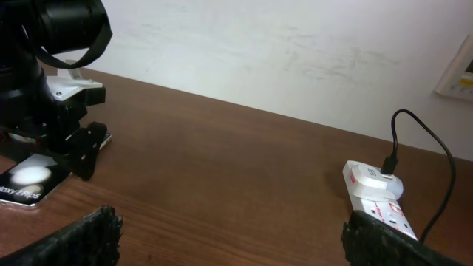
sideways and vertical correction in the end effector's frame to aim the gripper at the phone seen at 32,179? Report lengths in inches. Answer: 9.9in to the left / 4.1in down
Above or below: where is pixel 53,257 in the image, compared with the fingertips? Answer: below
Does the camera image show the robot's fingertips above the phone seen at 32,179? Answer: no
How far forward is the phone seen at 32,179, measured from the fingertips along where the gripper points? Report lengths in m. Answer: 0.169m
